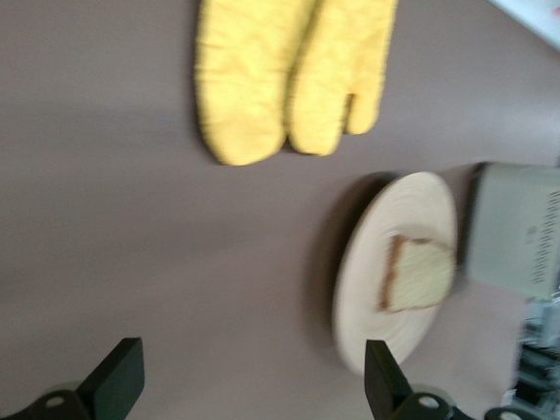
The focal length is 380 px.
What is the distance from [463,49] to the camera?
2.077 ft

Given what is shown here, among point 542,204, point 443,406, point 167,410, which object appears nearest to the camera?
point 443,406

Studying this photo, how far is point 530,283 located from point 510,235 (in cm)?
9.3

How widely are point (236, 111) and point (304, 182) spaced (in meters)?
0.128

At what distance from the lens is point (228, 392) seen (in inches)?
15.77

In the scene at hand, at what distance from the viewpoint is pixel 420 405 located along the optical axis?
0.103 metres

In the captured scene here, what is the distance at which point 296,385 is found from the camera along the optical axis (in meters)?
0.479

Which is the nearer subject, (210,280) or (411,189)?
(210,280)

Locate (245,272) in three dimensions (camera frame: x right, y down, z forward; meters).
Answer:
(-0.036, 0.064, 0.388)

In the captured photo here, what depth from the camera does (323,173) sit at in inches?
17.51

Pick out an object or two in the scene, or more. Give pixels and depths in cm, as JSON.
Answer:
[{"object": "toaster", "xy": [518, 231], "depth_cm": 68.3}, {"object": "plate", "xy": [372, 303], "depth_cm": 53.8}, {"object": "bread", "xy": [418, 273], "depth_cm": 59.2}]

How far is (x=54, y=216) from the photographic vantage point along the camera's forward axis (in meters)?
0.260

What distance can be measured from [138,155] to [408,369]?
644mm

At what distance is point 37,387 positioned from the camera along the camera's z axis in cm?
27.0

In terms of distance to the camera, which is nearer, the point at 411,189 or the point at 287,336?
the point at 287,336

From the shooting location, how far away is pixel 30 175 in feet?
0.808

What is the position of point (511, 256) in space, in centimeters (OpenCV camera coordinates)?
(43.2, 8.7, 69.5)

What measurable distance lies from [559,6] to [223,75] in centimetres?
102.2
